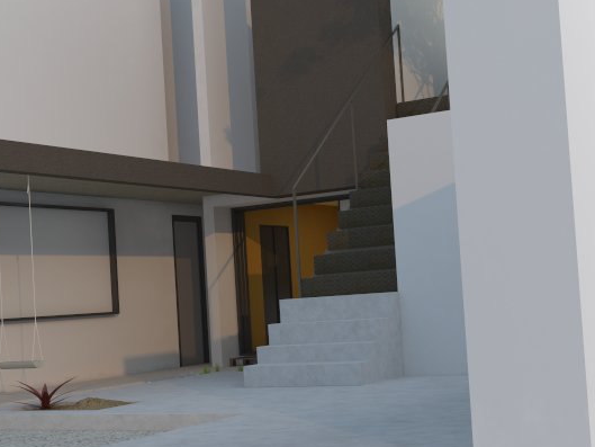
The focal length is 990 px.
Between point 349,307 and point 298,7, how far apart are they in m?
4.59

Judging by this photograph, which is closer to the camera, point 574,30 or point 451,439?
point 574,30

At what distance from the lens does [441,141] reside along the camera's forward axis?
8443 millimetres

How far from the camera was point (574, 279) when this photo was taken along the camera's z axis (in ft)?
12.1

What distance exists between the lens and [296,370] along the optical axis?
8277 millimetres

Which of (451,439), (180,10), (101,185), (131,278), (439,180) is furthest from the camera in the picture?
(180,10)

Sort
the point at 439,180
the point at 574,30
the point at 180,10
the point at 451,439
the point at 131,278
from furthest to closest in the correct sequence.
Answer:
the point at 180,10 > the point at 131,278 > the point at 439,180 > the point at 451,439 > the point at 574,30

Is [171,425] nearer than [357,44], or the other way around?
[171,425]

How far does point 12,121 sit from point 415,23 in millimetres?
4788

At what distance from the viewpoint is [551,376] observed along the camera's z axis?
12.2 feet

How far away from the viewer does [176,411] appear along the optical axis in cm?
699

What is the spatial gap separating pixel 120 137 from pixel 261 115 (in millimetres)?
1912

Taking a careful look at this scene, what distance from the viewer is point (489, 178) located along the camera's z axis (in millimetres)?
3895

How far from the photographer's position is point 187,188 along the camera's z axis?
10.8 meters

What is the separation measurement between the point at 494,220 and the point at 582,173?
1.28 feet

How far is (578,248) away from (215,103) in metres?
9.80

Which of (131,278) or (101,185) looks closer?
(101,185)

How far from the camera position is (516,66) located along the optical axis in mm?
3847

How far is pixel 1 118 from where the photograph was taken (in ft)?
37.1

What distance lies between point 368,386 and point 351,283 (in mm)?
1517

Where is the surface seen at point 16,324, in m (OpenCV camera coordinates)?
(-3.03, 1.11, 11.18)

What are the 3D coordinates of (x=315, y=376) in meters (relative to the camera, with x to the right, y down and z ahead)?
(0.15, 1.26, 8.18)

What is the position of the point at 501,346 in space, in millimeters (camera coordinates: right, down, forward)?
(801, 483, 3845)
